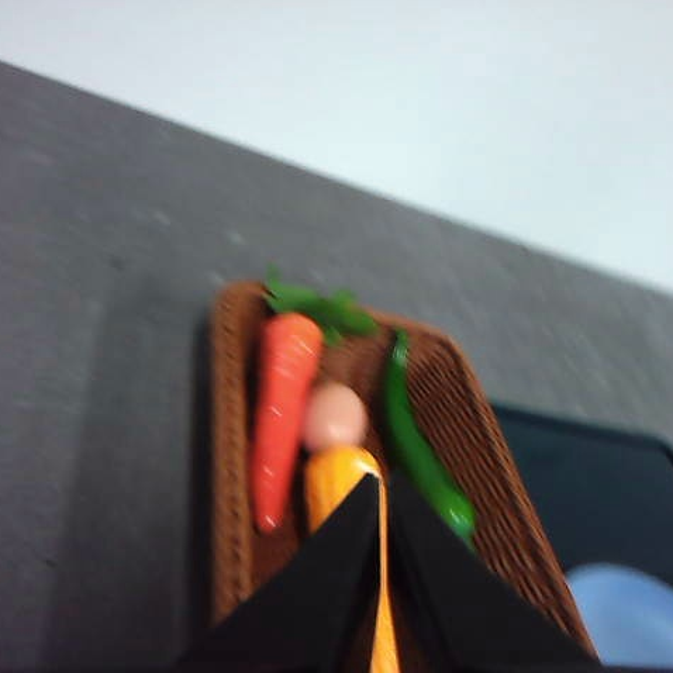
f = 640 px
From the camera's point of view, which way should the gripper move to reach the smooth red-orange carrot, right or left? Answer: Left.
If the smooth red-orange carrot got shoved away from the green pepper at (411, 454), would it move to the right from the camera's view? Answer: No.
